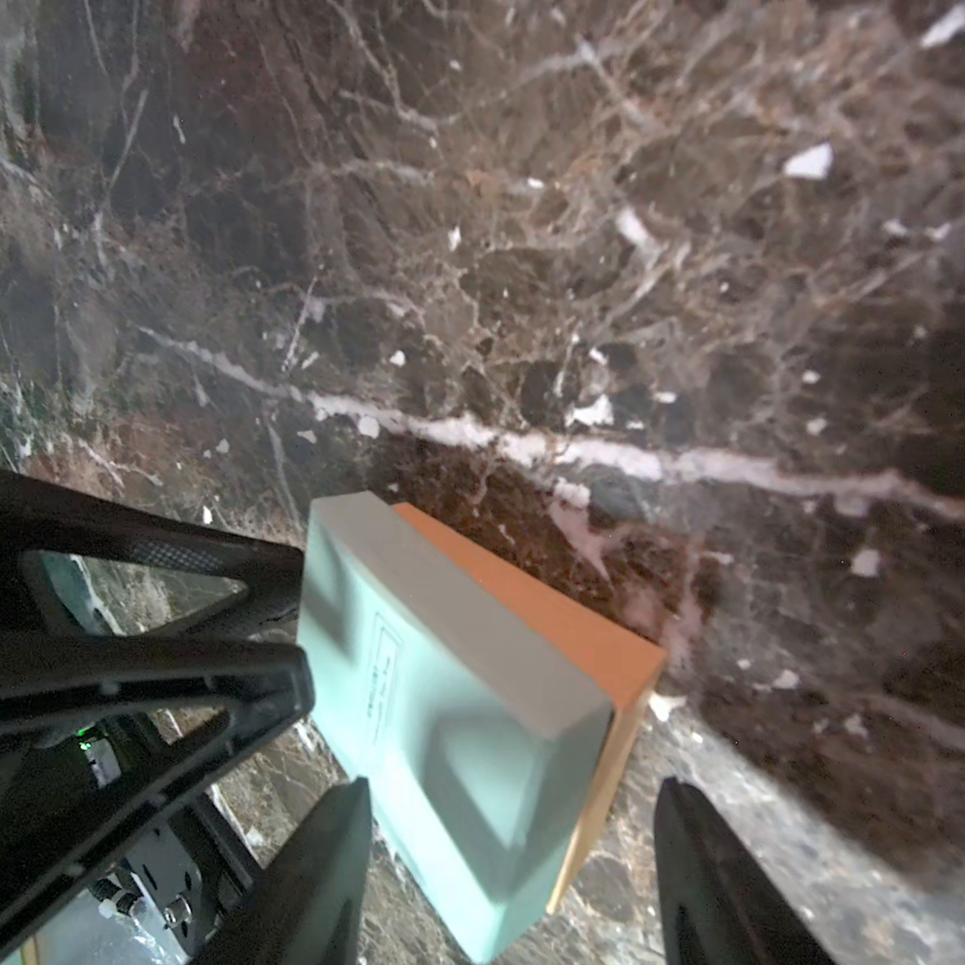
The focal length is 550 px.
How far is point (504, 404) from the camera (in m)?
0.126
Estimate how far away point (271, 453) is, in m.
0.181
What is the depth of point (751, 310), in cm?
9.4
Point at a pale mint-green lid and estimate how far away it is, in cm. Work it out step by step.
Location: (438, 716)
Endpoints: (313, 504), (564, 867)
Apparent size = √((564 - 313)² + (867 - 504)²) = 441 px
Actual size ≈ 8.6 cm
Depth = focal length · actual size / apparent size = 550 · 8.6 / 441 = 10.7 cm
